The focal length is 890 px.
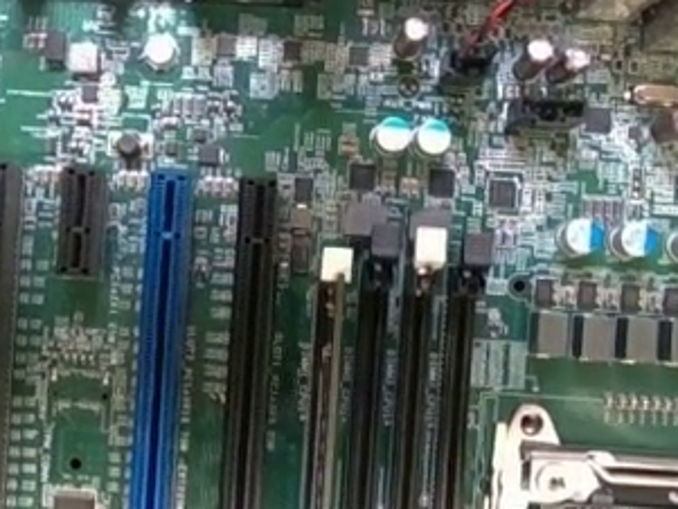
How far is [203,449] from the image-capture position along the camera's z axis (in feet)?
0.676

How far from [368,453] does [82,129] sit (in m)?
0.102

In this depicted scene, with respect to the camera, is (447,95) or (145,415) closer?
(145,415)

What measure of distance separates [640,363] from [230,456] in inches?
3.89

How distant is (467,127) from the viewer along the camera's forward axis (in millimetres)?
215

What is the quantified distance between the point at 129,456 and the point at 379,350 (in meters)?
0.064

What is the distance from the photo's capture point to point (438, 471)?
206 millimetres

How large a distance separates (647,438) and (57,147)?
15.6 cm

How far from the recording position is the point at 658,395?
0.214m

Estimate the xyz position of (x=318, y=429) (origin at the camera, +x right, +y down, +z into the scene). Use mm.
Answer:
(-5, 41, 205)

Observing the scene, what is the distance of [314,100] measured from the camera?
213 mm

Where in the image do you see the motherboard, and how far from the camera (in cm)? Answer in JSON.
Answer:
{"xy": [93, 413], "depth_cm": 20.5}

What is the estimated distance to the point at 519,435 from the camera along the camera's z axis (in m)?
0.210

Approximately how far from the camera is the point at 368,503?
205 mm

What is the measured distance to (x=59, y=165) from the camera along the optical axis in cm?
20.8

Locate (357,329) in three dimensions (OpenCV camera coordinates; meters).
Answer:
(0.004, 0.018, 0.208)
